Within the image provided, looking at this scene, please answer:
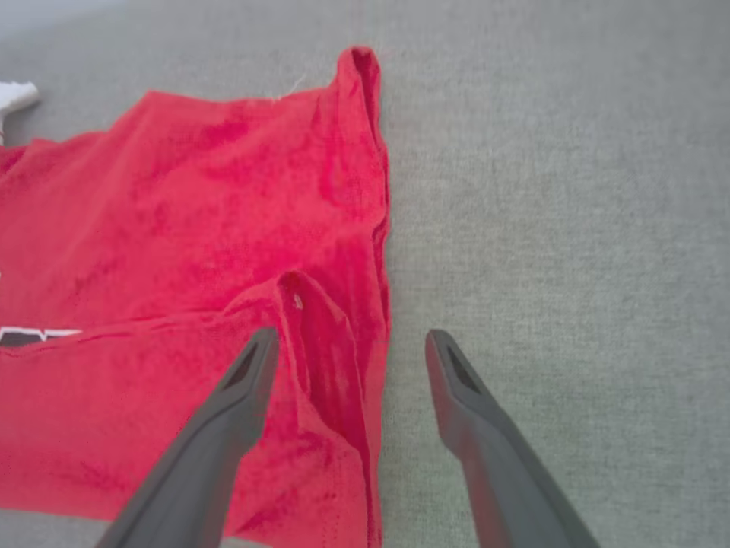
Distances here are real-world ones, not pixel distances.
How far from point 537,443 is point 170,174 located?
0.207 metres

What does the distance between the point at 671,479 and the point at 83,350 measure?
0.251 meters

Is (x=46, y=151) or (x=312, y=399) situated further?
(x=46, y=151)

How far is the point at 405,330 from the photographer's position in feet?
0.527

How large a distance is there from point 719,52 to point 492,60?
112 mm

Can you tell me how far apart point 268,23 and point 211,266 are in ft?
0.566

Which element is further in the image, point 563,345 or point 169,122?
point 169,122

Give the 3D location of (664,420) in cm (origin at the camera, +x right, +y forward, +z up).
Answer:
(11.0, 14.0, -5.4)

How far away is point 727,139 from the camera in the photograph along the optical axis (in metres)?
0.168

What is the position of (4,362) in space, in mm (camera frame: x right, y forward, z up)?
(-186, 178, -46)

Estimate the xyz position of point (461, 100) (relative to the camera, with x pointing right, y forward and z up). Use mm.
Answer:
(48, 190, 87)

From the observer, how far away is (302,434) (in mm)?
145

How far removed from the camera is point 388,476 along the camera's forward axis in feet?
0.488

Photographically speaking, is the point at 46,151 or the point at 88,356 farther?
the point at 46,151

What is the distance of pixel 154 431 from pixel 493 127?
0.209m

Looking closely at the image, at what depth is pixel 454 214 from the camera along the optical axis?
17.2 cm

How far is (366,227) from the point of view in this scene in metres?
0.160

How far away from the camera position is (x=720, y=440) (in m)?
0.136

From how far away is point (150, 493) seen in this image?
5.8cm

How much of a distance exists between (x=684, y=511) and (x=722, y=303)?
0.256 feet

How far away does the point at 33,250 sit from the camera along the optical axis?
19.7 centimetres
